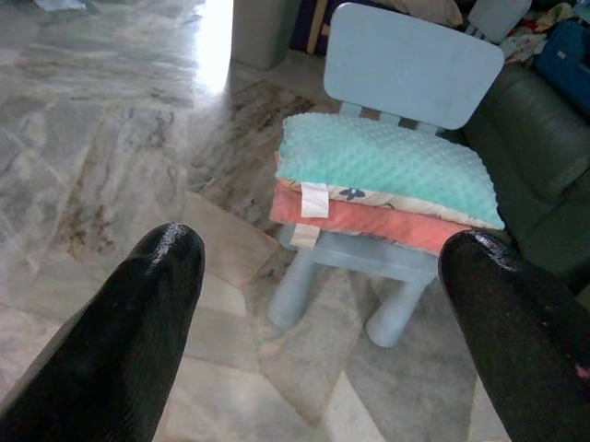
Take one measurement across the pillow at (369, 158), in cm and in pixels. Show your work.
Real size ≈ 42.0 cm
Endpoints: (283, 138), (493, 187)
Apparent size = sqrt((493 - 283)^2 + (187 - 138)^2) = 216 px
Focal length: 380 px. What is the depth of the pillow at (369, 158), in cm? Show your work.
Distance from the camera = focal length * real size / apparent size = 380 * 42.0 / 216 = 73.9 cm
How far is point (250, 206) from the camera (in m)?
1.188
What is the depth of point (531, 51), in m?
1.469
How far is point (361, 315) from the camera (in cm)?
100.2
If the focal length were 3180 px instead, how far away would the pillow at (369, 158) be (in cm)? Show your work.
Distance from the camera = focal length * real size / apparent size = 3180 * 42.0 / 216 = 618.3 cm
